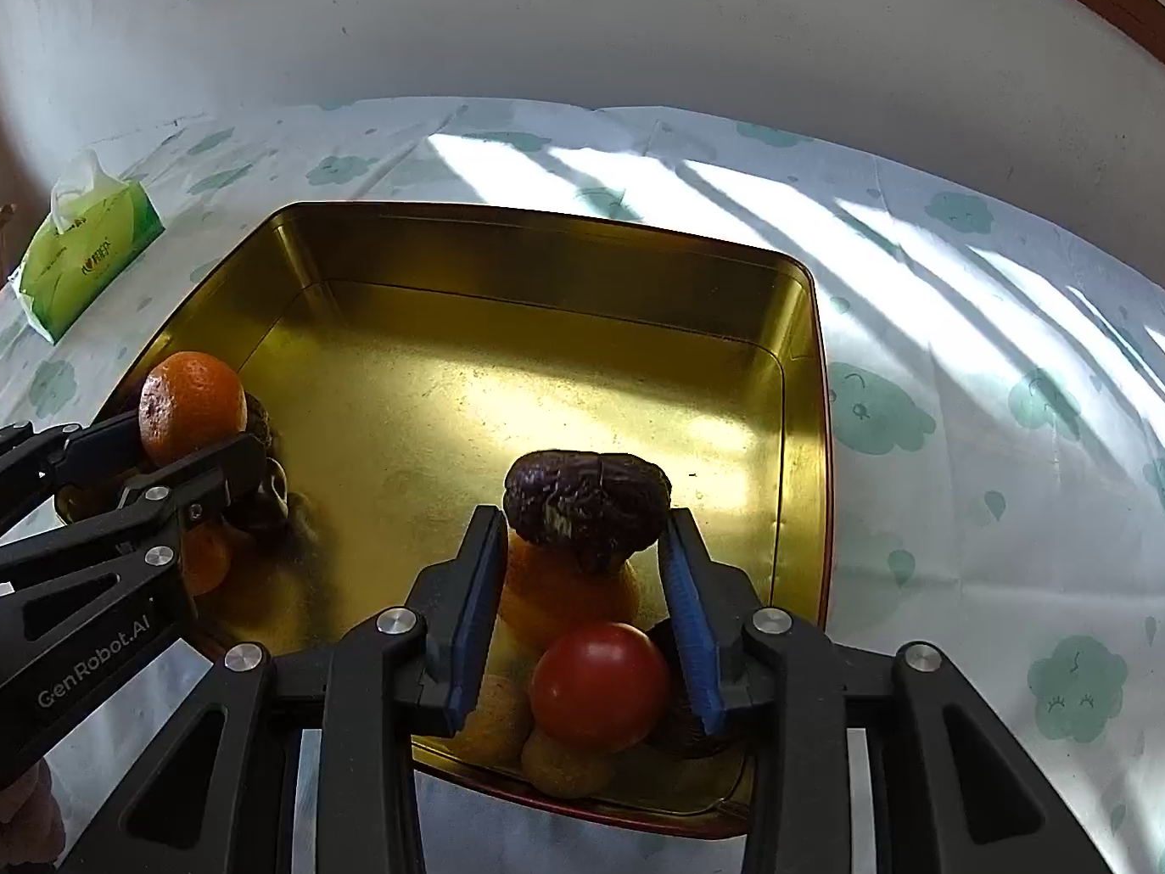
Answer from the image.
How long would a straight line from the red tomato at 600,683 to the dark wrinkled fruit at 600,507 be? Measure in cm. -> 3.6 centimetres.
Any idea how wide the dark wrinkled fruit at 600,507 is? Measure in cm. -> 3.5 centimetres.
